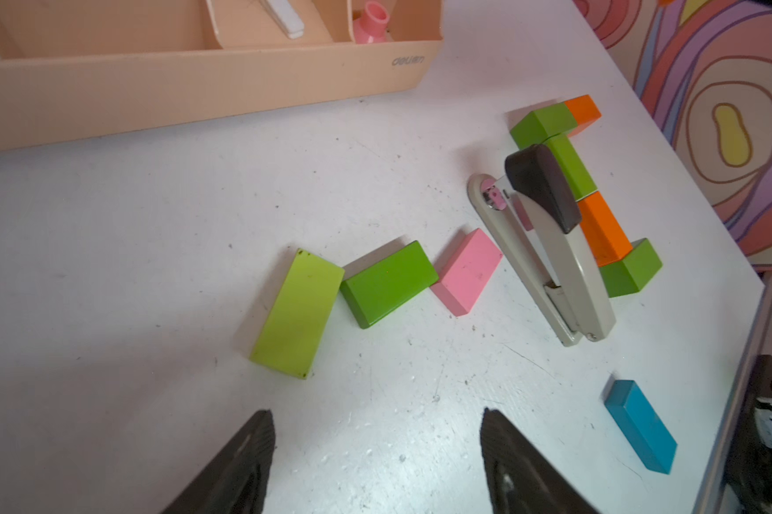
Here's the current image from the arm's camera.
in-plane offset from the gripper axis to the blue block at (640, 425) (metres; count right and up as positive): (0.20, -0.12)
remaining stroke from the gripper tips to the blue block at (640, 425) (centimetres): 8
